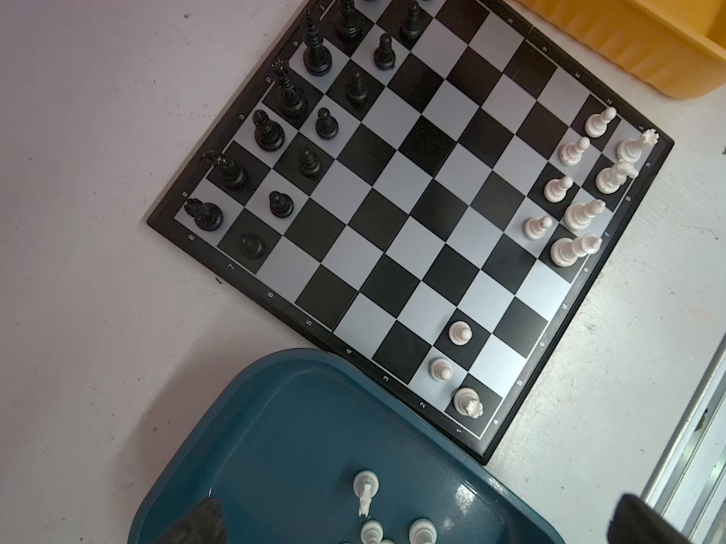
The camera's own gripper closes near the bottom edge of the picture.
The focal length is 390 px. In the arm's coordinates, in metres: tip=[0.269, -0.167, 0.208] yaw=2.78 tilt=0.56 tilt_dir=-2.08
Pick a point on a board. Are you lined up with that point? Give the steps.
Board: pixel (397, 198)
Going straight down, the gripper lands at: (387, 416)
Offset right in the picture ~ 0.009 m
Offset up in the picture ~ 0.136 m
Picture right, in the arm's axes = (cos(yaw), sin(yaw)) = (cos(2.78), sin(2.78)) = (-0.935, 0.354)
Picture up, in the arm's axes = (-sin(yaw), cos(yaw)) = (-0.354, -0.935)
Move = offset right * picture right + offset up * picture up = 0.009 * (-0.935, 0.354) + 0.136 * (-0.354, -0.935) = (-0.057, -0.124) m
New position = tip + move = (0.269, -0.167) + (-0.057, -0.124) = (0.212, -0.291) m
Length of the move = sqrt((-0.057)**2 + (-0.124)**2) = 0.136 m
Lined up (within 0.02 m)? 0.136 >= 0.02, so no
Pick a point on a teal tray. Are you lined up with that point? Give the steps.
Teal tray: pixel (287, 441)
Going straight down, the gripper lands at: (387, 416)
Offset right in the picture ~ -0.068 m
Offset up in the picture ~ -0.027 m
Picture right, in the arm's axes = (cos(yaw), sin(yaw)) = (cos(2.78), sin(2.78)) = (-0.935, 0.354)
Picture up, in the arm's axes = (-sin(yaw), cos(yaw)) = (-0.354, -0.935)
Move = offset right * picture right + offset up * picture up = -0.068 * (-0.935, 0.354) + (-0.027) * (-0.354, -0.935) = (0.073, 0.001) m
New position = tip + move = (0.269, -0.167) + (0.073, 0.001) = (0.342, -0.166) m
Length of the move = sqrt(0.073**2 + 0.001**2) = 0.073 m
Lined up (within 0.02 m)? 0.073 >= 0.02, so no
